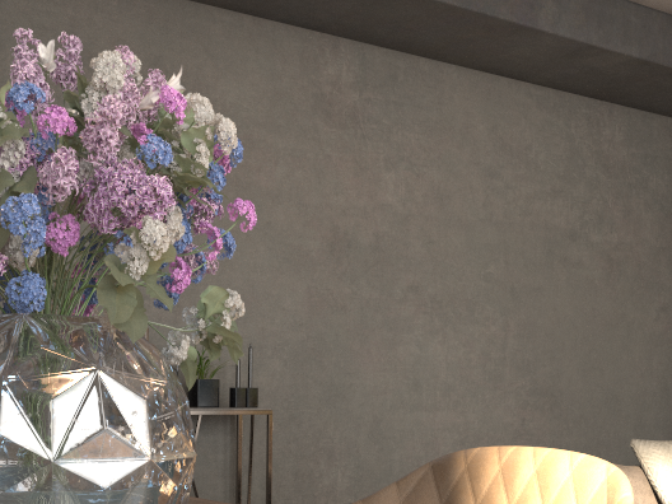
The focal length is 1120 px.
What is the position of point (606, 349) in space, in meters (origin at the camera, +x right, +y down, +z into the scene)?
(1.71, 0.61, 7.03)

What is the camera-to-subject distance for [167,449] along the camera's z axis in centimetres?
76

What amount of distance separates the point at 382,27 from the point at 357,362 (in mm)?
1720

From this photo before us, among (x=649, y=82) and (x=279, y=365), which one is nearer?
(x=279, y=365)

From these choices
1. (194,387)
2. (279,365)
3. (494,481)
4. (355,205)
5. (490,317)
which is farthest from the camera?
(490,317)

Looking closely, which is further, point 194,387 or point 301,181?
point 301,181

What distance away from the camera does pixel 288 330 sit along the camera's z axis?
5688 millimetres

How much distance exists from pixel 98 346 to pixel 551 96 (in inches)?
253

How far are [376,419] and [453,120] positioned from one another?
1.77 meters

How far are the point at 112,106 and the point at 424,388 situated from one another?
18.2 ft

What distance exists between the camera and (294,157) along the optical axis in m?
5.81

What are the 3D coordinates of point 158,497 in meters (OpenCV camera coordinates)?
(-0.12, 0.17, 0.76)

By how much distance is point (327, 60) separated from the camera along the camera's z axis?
19.6 feet

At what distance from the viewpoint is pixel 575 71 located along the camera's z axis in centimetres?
657

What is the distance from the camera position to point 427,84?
6.36m

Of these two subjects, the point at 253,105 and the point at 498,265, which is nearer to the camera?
the point at 253,105

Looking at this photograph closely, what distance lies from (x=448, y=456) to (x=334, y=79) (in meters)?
4.51

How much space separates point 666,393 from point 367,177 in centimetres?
274

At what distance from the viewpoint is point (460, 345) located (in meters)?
6.34

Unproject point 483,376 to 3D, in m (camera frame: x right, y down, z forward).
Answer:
(0.85, 0.71, 6.42)

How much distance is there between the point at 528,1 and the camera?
5.82 metres

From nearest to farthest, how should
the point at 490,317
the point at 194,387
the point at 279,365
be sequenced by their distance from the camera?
the point at 194,387
the point at 279,365
the point at 490,317

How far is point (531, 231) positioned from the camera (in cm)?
673
